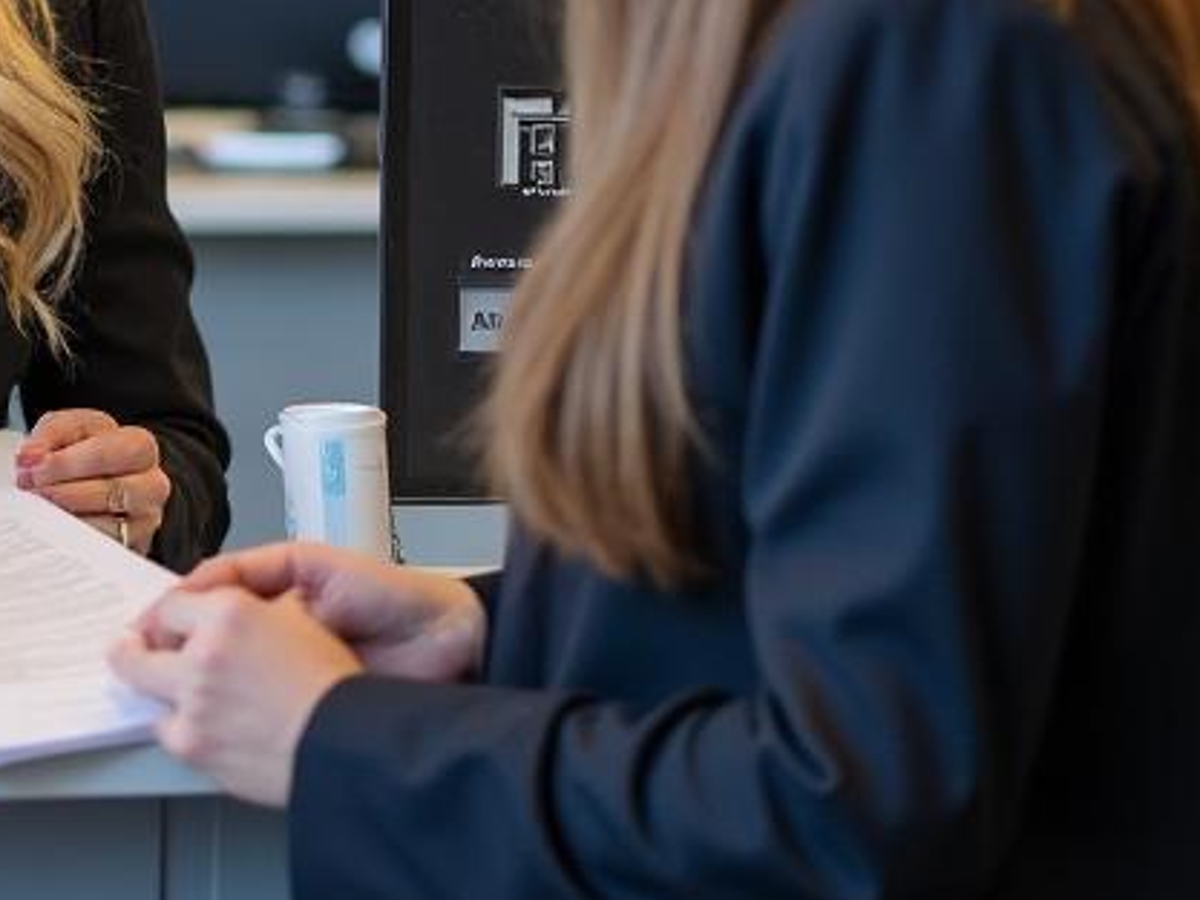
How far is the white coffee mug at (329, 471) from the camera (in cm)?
225.8
